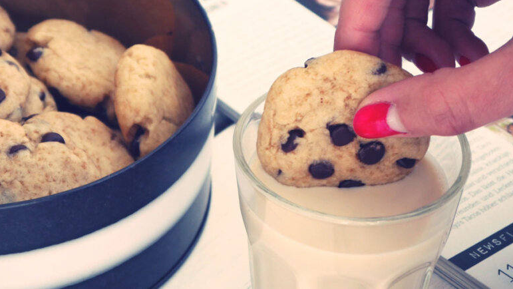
Range to the chocolate chip cookie at column 22, row 159?
0.37 m

How long is the glass rim from one end to the other?
0.07 m

What's the range from the camera to the glass rim?
0.33 m

